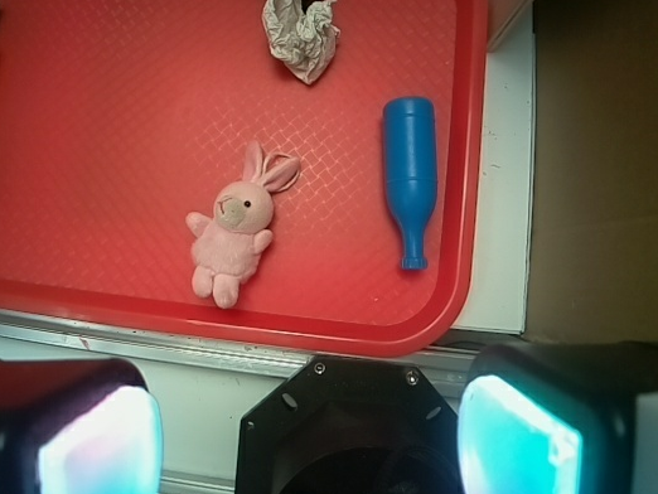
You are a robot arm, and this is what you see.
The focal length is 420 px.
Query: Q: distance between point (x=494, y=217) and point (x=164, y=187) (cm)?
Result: 22.9
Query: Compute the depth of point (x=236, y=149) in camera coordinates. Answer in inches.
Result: 11.1
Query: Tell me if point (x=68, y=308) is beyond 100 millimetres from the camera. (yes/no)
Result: yes
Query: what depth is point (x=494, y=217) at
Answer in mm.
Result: 292
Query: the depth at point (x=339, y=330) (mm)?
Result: 274
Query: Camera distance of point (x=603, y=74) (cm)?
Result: 22.4
